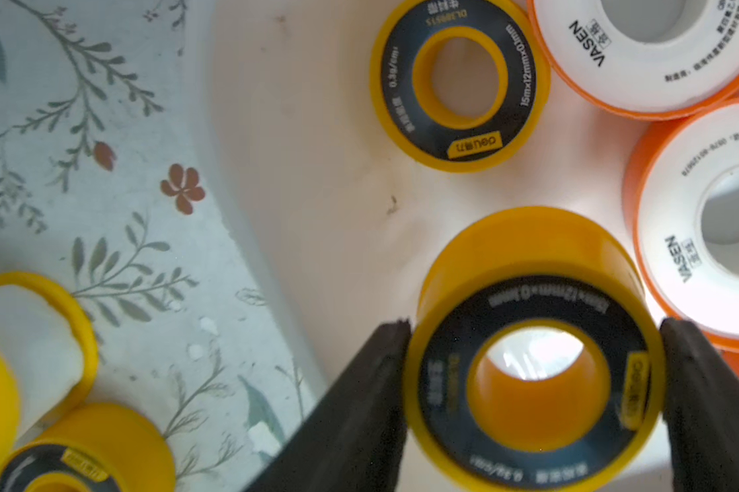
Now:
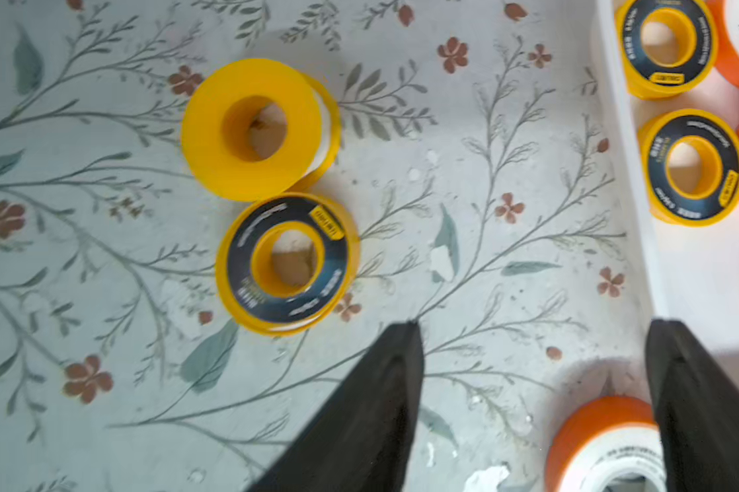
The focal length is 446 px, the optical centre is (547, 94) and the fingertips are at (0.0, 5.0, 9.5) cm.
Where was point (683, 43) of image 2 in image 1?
[489, 79]
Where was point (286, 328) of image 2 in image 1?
out of view
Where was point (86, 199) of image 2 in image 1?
out of view
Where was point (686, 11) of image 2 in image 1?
[479, 24]
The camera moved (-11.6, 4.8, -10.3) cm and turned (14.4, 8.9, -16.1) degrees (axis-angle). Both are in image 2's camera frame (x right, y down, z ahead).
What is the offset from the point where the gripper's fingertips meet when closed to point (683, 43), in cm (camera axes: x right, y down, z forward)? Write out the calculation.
Match in image 1: (489, 79)
Lens distortion: small
Corrected for the turn = (489, 79) rotated by (-14.4, -8.9, 16.1) degrees = (406, 166)
Shift in x = 406 - 683 = -277 px
Pixels from centre = 406 - 547 = -141 px
Depth = (focal length · move right - pixels from centre · move ahead) / shift = (446 · (-11.6) - (-141) · (-10.3)) / (-277) = (-5173.6 - 1452.3) / (-277) = -6625.9 / (-277) = 23.9 cm
Right of the camera ≈ 7.4 cm
Down from the camera ≈ -2.6 cm
Offset = (right, down, depth) - fingertips = (7.4, -2.6, 23.9) - (0.0, 5.0, 9.5) = (7.4, -7.6, 14.4) cm
Is that point where the fingertips would close? no
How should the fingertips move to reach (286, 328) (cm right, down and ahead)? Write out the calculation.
Match in image 1: out of view, so can't triangulate
Depth by eye ≈ 19.2 cm
Right of the camera ≈ -11.2 cm
Down from the camera ≈ 9.5 cm
Offset = (right, down, depth) - fingertips = (-11.2, 9.5, 19.2) - (0.0, 5.0, 9.5) = (-11.2, 4.5, 9.7) cm
Is that point where the fingertips would close? no
